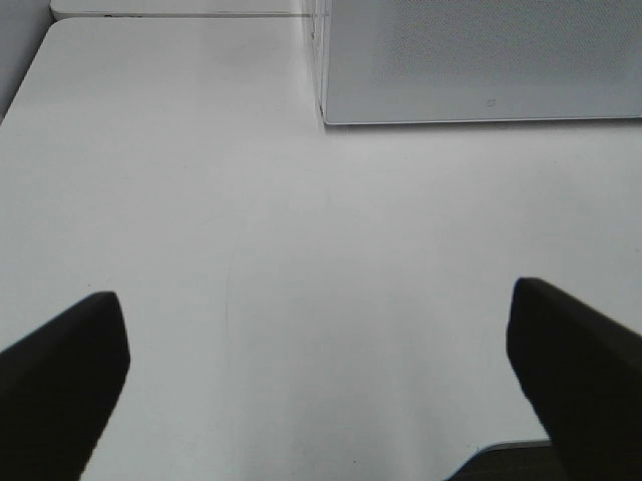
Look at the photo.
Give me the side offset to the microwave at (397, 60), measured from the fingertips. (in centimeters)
Right by 8.0cm
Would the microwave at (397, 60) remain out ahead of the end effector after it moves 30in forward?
No
